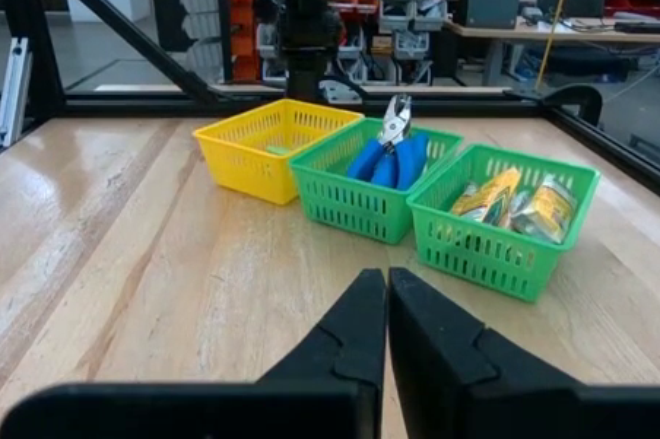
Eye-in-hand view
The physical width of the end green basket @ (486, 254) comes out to 0.116 m.
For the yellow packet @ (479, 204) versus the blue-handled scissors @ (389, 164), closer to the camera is the yellow packet.
